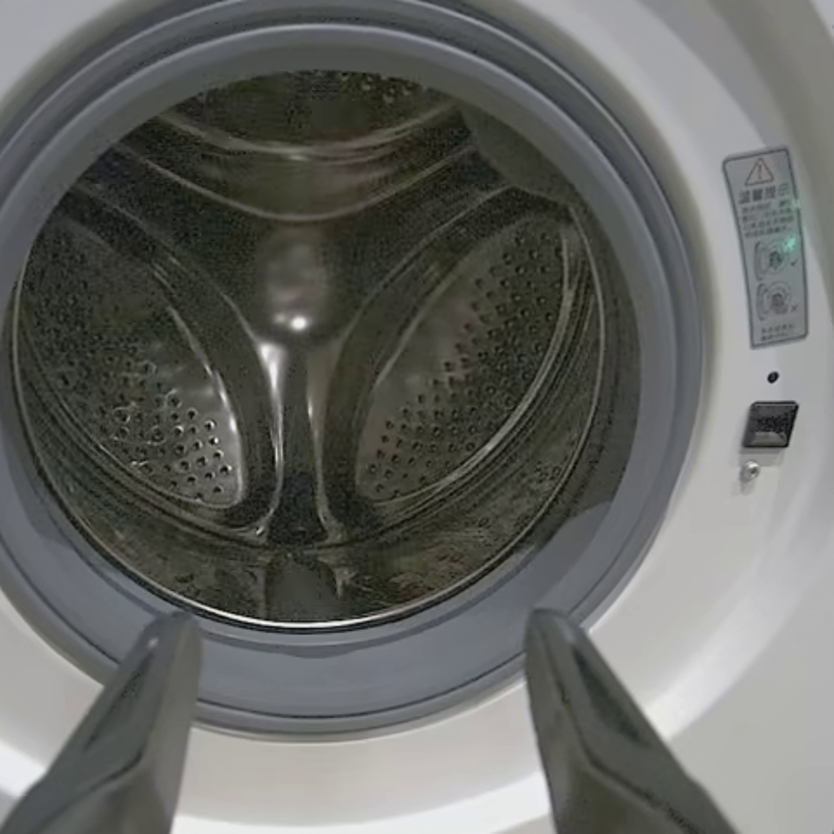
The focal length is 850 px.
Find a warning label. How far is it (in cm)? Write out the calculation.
Position in the image: (763, 186)
Edge pixels: (757, 153), (786, 341)
Apparent span = √((786 - 757)² + (341 - 153)²) = 190 px
Physical span ≈ 8.0 cm
Depth = focal length · physical span / apparent span = 850 · 8.0 / 190 = 35.8 cm
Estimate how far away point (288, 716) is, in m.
0.448
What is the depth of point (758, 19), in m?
0.297
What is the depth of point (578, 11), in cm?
29.7
